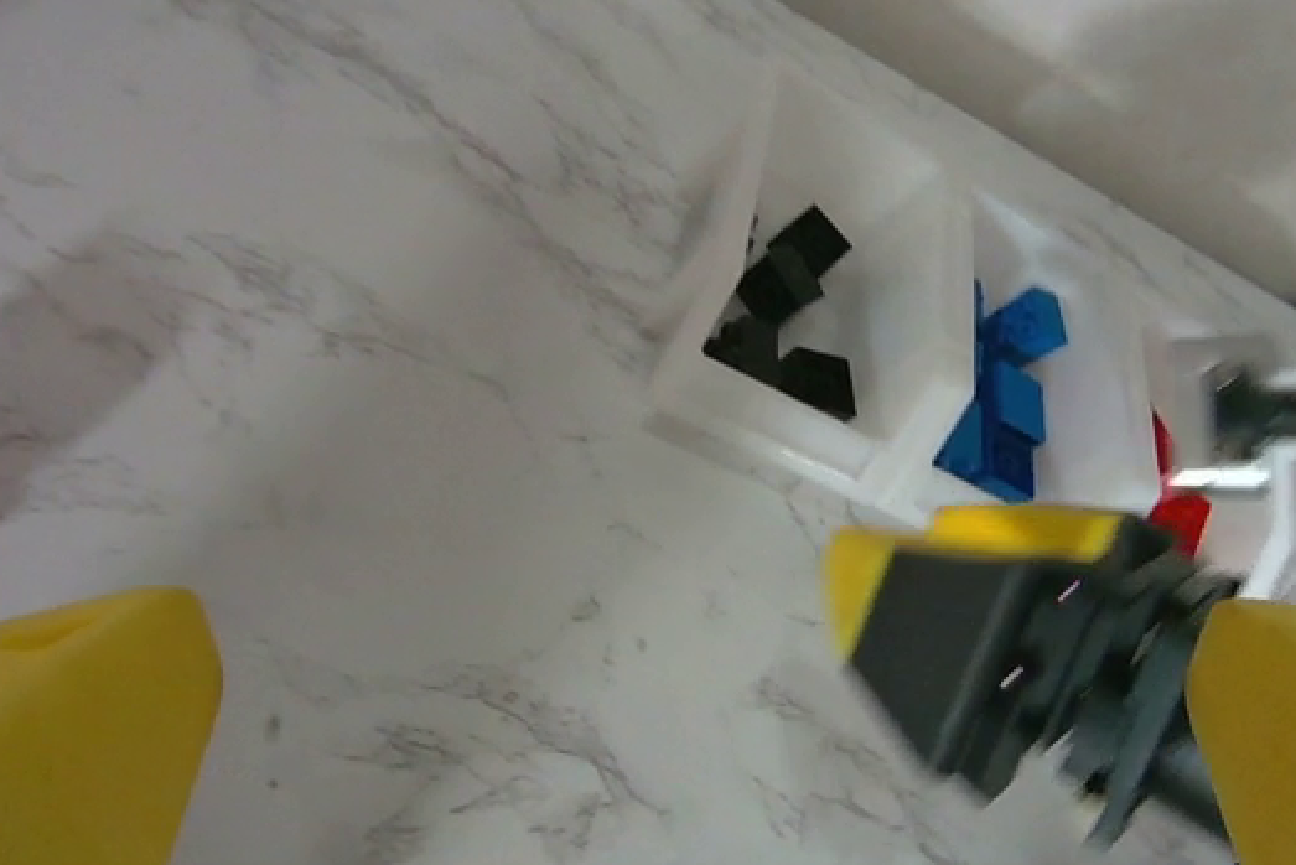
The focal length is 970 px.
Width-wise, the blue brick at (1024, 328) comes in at 4.3 cm.
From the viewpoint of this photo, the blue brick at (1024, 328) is 54.0 cm away.
